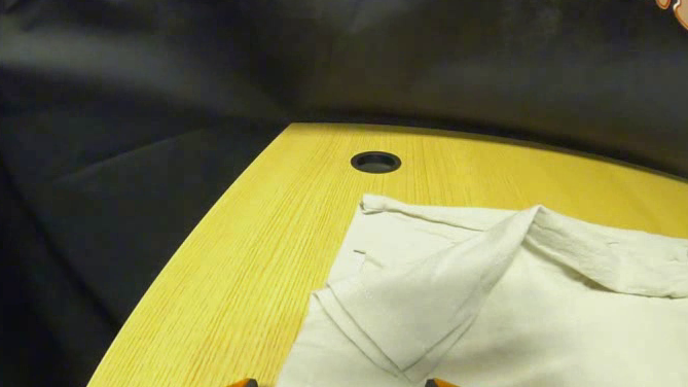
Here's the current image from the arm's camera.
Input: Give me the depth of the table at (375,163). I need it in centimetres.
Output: 34.7 centimeters
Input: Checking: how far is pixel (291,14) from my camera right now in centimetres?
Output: 32.6 centimeters
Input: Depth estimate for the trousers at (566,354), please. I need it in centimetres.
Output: 12.4 centimeters
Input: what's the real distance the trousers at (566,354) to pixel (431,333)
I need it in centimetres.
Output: 7.9 centimeters
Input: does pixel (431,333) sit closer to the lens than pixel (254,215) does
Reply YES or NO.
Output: YES
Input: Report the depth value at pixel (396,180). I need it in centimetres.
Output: 31.5 centimeters
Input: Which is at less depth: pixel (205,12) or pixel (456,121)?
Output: pixel (205,12)
